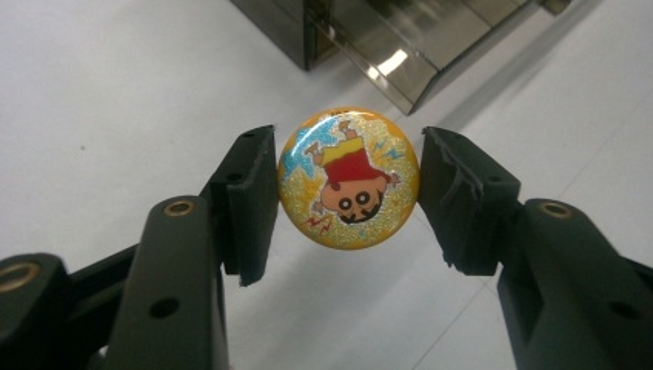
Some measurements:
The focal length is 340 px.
Q: How far off is pixel (458, 347) from whoever took this picture?
(A) 2 inches
(B) 6 inches
(C) 10 inches
(D) 3 inches
A: B
Q: Depth check: is pixel (538, 130) in front of the round yellow cartoon badge located at (348, 178) from the camera's point of view?
(A) Yes
(B) No
A: B
Q: Of pixel (544, 242) and pixel (287, 185), which is a longer way from the camera?
(A) pixel (287, 185)
(B) pixel (544, 242)
A: A
Q: What is the distance between the round yellow cartoon badge located at (348, 178) and pixel (544, 242), measured point to point?
(A) 2 inches
(B) 1 inch
A: A
Q: the depth at pixel (194, 235)? (Unit: inches) Roughly is fine.
A: 3 inches
Q: How far does pixel (256, 310) lie from the point of view of this shot?
(A) 6 inches
(B) 27 inches
(C) 10 inches
(D) 16 inches
A: A
